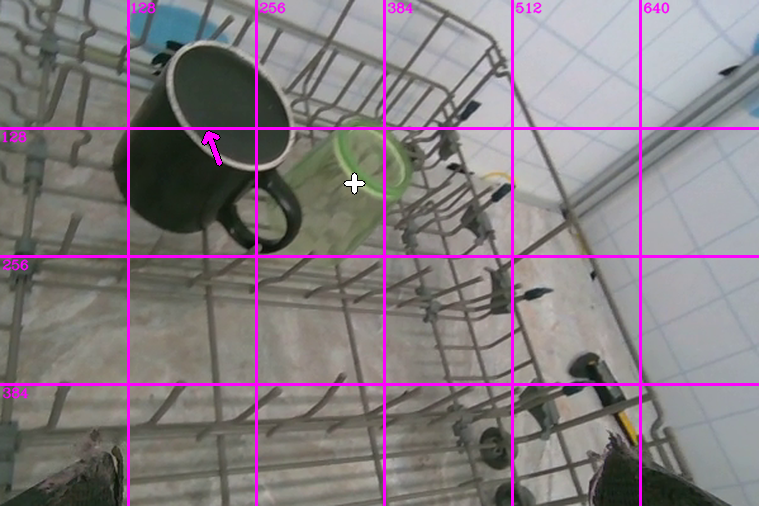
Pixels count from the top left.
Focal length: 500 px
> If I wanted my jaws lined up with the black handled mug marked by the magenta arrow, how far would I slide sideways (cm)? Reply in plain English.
Looks like 8 centimetres to the left.
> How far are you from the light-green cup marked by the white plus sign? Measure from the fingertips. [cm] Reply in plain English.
approx 26 centimetres
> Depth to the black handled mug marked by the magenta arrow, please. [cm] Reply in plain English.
Estimated at 27 centimetres.
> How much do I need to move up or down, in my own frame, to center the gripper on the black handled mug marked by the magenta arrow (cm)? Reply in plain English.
Target offset 3 centimetres up.
